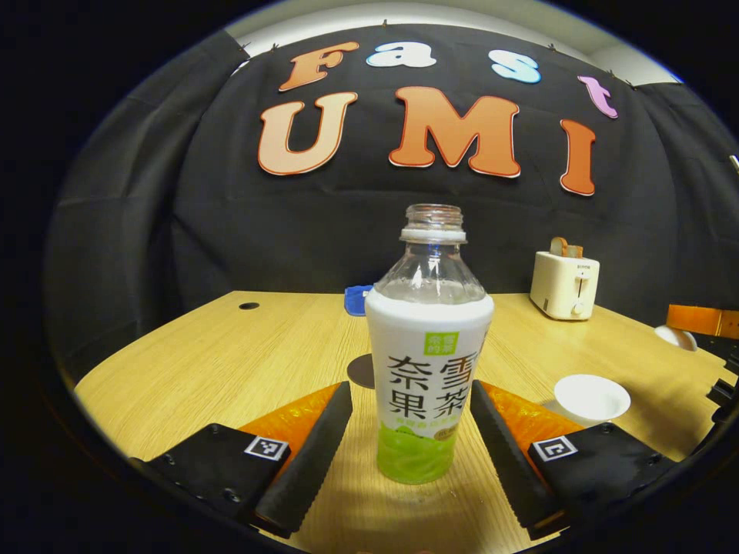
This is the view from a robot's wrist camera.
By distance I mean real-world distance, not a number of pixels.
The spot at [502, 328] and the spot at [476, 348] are 420 millimetres apart.
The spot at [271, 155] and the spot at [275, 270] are 386 millimetres apart.
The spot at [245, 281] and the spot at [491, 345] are 692 millimetres apart.
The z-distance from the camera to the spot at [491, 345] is 371 millimetres.
